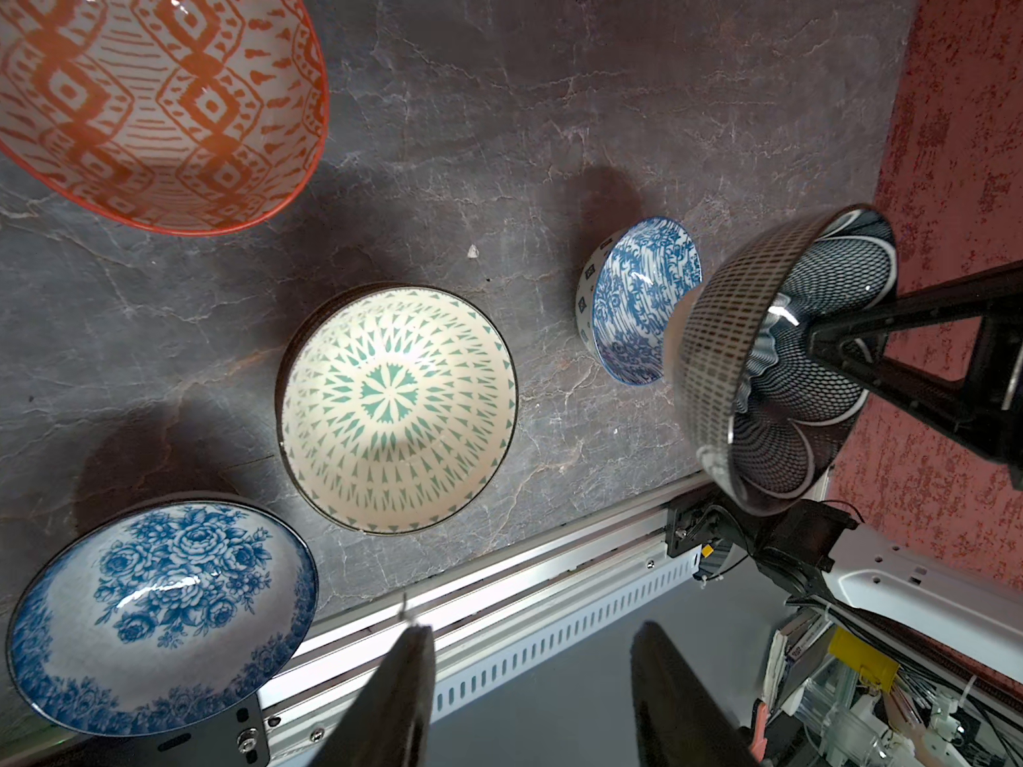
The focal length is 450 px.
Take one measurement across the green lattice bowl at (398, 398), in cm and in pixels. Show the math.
Actual size ~ 11.3 cm
Edges: (396, 285), (396, 532)
Apparent size = 532 - 285 = 247 px
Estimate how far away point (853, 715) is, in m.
1.004
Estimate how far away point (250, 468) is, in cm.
26.5
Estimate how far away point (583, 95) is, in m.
0.325
